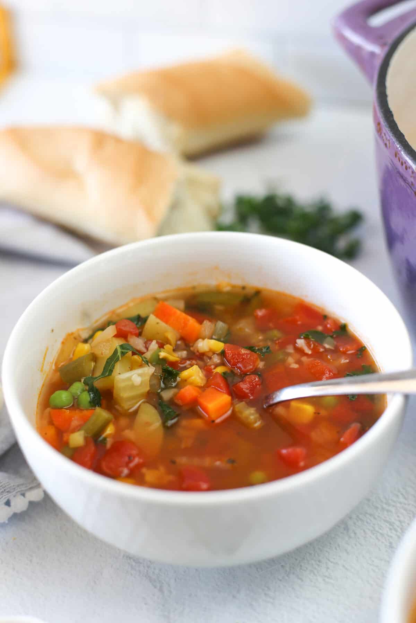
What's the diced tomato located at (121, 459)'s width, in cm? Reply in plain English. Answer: 1.5 cm, roughly.
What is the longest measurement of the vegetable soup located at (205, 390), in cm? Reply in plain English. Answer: 12.3 cm.
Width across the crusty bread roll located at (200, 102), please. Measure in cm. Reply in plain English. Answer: About 5.7 cm, judging by the image.
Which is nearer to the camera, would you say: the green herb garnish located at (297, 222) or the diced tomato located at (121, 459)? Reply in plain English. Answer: Should be the diced tomato.
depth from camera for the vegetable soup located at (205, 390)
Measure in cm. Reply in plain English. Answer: Its depth is about 37.6 cm.
